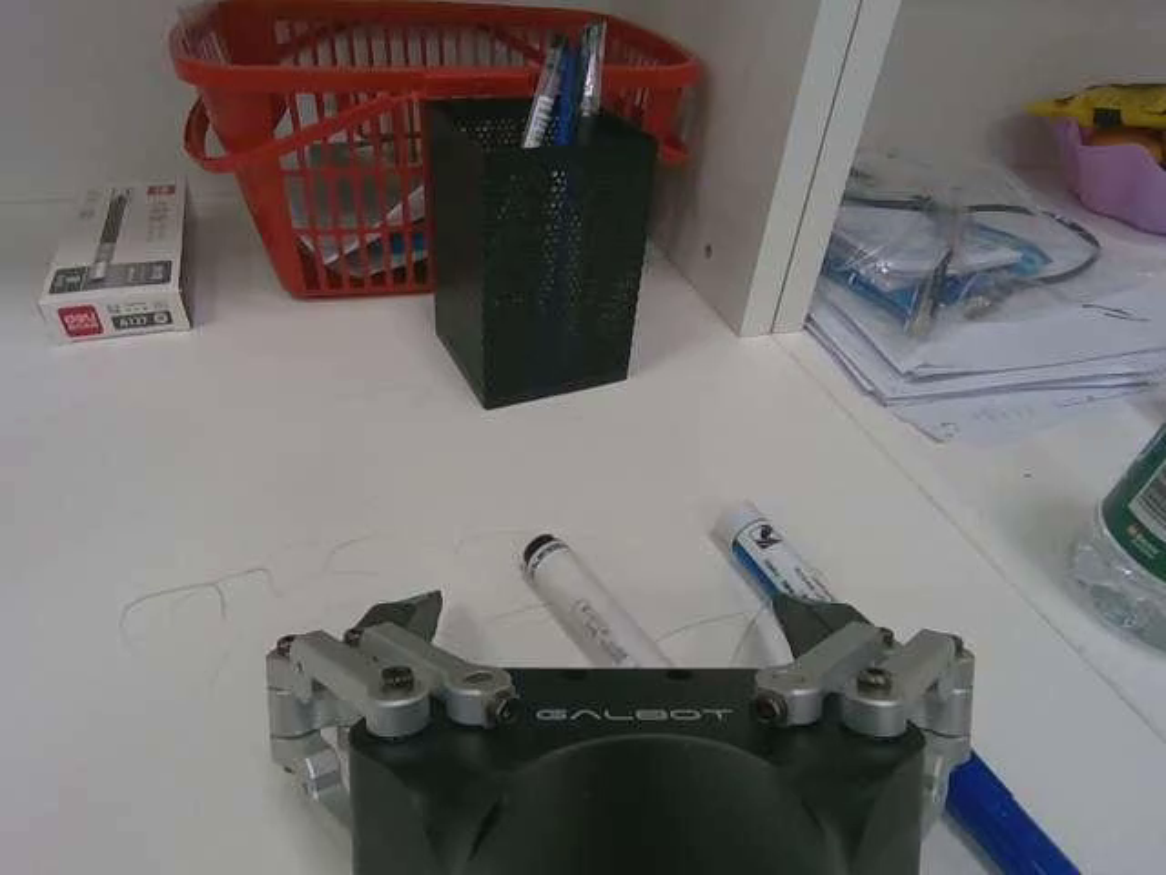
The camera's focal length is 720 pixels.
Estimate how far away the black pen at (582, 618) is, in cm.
22.3
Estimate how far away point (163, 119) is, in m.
0.441
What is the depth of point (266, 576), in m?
0.232
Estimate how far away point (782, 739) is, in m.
0.117
